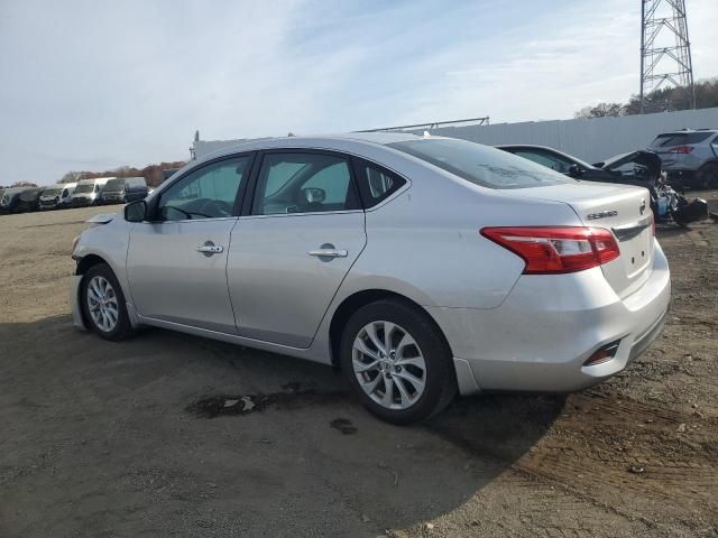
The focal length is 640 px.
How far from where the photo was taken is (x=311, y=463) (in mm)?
3297

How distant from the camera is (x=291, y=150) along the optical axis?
4.19 meters

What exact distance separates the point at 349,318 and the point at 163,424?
4.26ft

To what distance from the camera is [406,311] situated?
339 cm

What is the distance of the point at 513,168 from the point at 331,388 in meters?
1.87

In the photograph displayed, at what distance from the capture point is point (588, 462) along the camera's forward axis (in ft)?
10.3

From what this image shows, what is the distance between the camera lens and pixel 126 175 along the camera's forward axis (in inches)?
2203

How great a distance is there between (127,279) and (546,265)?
3510 millimetres

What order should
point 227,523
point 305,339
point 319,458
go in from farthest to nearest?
point 305,339, point 319,458, point 227,523

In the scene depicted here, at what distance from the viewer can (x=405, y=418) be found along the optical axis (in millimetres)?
3541

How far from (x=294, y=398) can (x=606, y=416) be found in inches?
75.2

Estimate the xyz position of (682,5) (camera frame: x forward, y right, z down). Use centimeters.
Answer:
(3609, 1840, -1502)

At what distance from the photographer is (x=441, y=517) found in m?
2.77

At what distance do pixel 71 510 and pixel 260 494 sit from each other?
2.86ft

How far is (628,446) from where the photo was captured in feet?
10.7

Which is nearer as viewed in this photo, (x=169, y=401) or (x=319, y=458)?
(x=319, y=458)

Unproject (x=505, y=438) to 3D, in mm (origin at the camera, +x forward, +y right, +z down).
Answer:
(3453, 796, 924)

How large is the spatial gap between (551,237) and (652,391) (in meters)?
1.53

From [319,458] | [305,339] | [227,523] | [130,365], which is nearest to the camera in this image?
[227,523]

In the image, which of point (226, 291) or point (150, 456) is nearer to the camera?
point (150, 456)

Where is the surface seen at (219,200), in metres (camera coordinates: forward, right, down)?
(4.54, -1.00, -0.49)

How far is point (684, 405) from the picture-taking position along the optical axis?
364 cm

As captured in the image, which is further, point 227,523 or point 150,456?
point 150,456
